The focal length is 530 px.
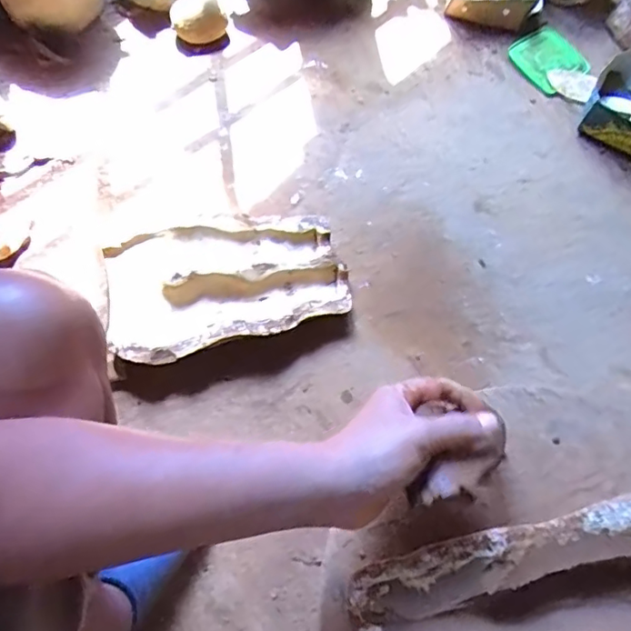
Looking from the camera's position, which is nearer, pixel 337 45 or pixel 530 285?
pixel 530 285

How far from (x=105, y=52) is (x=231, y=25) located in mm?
241

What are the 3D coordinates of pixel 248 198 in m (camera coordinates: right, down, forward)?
(-0.112, -0.195, 0.876)

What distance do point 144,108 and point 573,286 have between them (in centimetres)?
80.0

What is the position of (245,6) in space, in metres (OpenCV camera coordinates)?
(-0.138, -0.607, 1.011)

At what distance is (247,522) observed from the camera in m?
0.35

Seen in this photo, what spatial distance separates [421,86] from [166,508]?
0.91 metres

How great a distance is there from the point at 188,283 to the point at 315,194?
27.5 centimetres

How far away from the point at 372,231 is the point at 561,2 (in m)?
0.72

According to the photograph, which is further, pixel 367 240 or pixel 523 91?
pixel 523 91

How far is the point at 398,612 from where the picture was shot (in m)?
0.41

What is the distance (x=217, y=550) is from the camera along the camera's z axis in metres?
0.72

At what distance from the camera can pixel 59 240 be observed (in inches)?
33.05

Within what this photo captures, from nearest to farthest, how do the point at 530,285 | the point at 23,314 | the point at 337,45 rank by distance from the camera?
the point at 23,314, the point at 530,285, the point at 337,45

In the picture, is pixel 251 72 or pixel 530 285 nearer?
pixel 530 285

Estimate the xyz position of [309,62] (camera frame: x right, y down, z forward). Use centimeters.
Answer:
(-1.1, -48.8, 100.0)

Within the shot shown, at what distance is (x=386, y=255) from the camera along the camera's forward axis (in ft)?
2.88

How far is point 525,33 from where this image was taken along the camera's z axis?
1034 millimetres

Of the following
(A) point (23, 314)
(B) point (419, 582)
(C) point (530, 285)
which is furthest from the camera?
(C) point (530, 285)

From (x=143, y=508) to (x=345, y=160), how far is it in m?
0.72

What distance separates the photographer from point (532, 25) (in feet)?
3.38

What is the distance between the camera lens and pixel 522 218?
35.69 inches

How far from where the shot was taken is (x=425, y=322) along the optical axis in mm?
829
